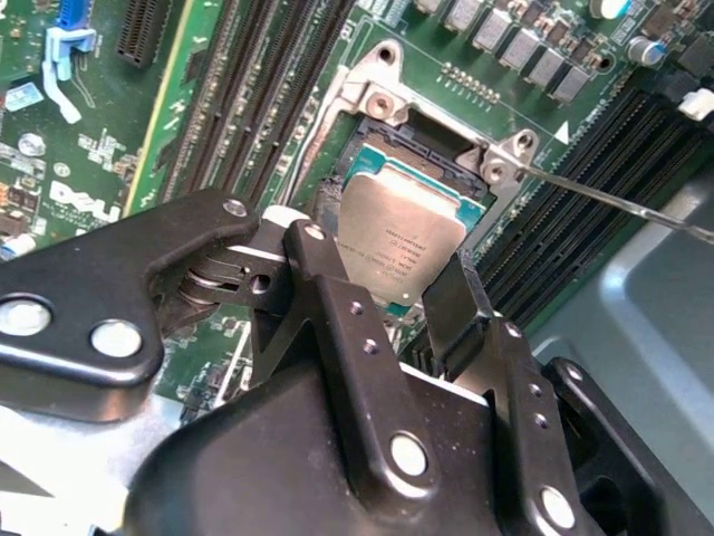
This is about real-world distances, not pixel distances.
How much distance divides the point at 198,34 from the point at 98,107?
5.3 centimetres

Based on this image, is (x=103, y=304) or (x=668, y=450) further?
(x=668, y=450)

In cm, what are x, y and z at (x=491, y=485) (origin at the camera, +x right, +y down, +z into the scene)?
(2.2, 3.6, 7.2)

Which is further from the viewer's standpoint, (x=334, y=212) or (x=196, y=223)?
(x=334, y=212)

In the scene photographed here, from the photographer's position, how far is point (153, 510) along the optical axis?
47 mm

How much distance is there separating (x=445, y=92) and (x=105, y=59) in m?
0.108

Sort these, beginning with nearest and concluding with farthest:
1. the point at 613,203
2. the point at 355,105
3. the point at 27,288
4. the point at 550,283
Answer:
the point at 27,288
the point at 613,203
the point at 355,105
the point at 550,283

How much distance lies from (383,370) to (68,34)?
127 mm

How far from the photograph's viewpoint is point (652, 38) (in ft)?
0.437

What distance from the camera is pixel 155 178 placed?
14.1 centimetres

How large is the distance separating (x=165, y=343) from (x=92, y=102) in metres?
0.107

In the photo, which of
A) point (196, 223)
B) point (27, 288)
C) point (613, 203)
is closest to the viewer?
point (27, 288)

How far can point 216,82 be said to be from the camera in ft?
0.448

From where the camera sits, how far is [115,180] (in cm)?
15.8

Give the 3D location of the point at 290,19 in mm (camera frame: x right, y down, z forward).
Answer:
(-19, -73, 129)

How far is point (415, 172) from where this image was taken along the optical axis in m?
0.144

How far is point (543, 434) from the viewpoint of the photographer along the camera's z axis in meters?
0.081

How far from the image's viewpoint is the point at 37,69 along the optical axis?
0.122m

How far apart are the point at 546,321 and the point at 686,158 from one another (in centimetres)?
8.3

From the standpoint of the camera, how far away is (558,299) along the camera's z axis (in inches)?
7.45

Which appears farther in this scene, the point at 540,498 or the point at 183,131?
the point at 183,131

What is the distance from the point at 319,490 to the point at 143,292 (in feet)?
0.129

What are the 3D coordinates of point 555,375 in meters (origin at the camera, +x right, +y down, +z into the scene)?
(0.051, 0.028, 0.112)
